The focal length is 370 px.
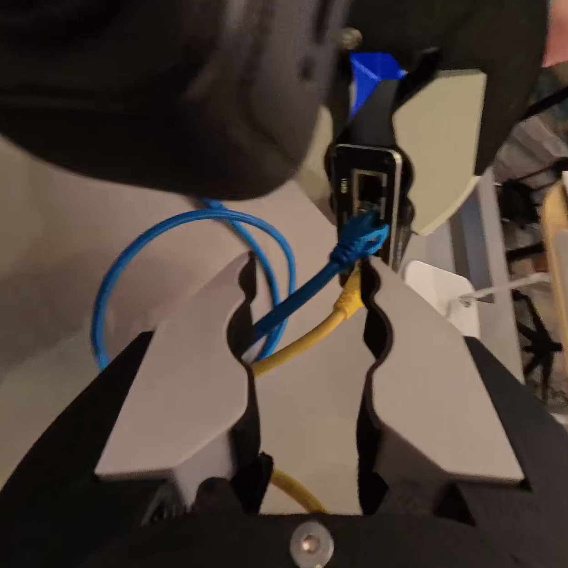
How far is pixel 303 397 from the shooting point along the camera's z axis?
0.325 metres

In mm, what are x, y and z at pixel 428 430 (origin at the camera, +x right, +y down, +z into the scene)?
(28, 28, 67)

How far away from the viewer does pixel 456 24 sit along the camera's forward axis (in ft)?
0.294

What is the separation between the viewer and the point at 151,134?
36 millimetres

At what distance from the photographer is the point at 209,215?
0.300 metres

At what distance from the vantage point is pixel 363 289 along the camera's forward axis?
12.7cm

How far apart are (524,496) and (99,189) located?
28.4cm

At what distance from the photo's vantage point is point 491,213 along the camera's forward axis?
0.640 meters

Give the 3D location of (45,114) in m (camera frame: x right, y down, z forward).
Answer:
(-0.024, -0.017, 0.040)

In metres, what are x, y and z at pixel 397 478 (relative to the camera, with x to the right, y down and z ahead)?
(0.022, 0.038, 0.068)

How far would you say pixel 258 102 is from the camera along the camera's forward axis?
1.41 inches

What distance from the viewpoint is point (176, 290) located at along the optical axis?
28.0cm

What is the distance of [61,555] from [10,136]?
0.056 meters

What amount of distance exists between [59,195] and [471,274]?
53.5cm

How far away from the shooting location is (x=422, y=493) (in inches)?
2.31
